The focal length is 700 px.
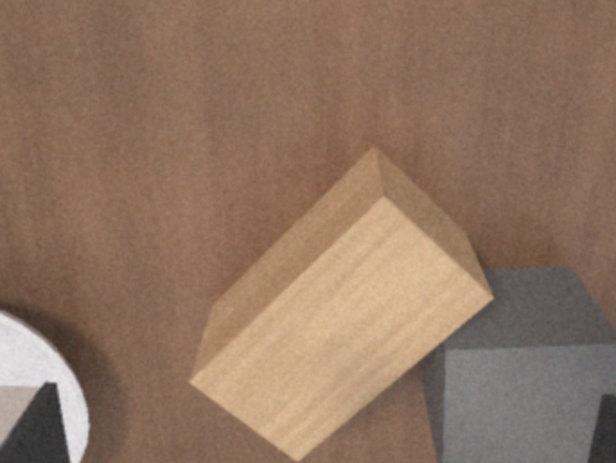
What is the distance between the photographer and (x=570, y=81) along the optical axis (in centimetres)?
23.9

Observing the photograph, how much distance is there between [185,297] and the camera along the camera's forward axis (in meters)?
0.28

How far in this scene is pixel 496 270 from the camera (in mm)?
267

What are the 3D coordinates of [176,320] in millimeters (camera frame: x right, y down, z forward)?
(-52, 35, 280)

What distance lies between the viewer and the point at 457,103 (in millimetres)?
243

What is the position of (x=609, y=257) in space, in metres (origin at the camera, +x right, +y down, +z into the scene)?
(0.115, 0.010, 0.264)

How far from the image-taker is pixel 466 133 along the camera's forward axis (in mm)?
247

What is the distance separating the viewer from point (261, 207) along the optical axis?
0.855ft

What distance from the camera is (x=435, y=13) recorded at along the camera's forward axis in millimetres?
232

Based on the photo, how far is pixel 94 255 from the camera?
0.887ft

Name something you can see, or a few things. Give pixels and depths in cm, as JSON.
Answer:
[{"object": "block", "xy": [338, 307], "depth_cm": 21.6}]
